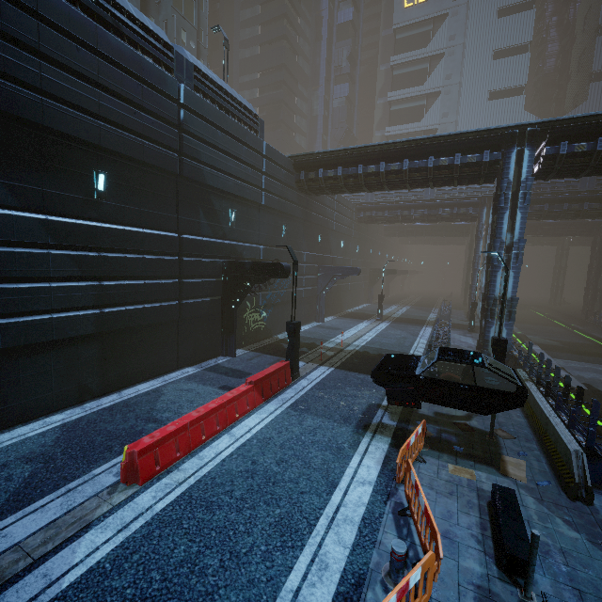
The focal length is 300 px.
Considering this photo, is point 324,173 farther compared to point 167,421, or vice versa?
point 324,173

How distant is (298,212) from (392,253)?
4010 centimetres

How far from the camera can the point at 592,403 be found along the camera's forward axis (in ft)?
29.3

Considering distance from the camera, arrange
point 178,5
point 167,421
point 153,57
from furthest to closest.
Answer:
point 178,5, point 153,57, point 167,421

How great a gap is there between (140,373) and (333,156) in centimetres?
1644

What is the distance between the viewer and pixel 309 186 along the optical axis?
20.8 metres

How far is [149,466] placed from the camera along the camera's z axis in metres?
6.59

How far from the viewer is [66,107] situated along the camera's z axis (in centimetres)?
870

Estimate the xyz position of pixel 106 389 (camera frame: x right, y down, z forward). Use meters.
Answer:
(-6.89, 3.15, 10.67)

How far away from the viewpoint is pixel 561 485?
7.04 meters

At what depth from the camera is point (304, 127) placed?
52.8 metres

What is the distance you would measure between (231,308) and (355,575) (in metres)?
12.0

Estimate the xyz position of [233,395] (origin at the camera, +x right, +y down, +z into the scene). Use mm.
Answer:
(-2060, 2895, 9219)

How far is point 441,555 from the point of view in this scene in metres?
4.31

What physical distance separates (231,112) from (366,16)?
79.1 m

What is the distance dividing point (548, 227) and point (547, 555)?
4496 centimetres

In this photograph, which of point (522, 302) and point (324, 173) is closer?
point (324, 173)

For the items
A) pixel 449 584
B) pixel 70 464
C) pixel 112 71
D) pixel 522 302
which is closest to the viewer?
pixel 449 584

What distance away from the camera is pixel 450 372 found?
33.3 ft

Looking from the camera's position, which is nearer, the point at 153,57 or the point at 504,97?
the point at 153,57

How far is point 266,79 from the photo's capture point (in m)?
46.8

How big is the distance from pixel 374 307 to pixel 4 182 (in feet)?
117

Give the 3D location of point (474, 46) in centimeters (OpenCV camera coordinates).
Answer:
(2798, -4102, 4853)
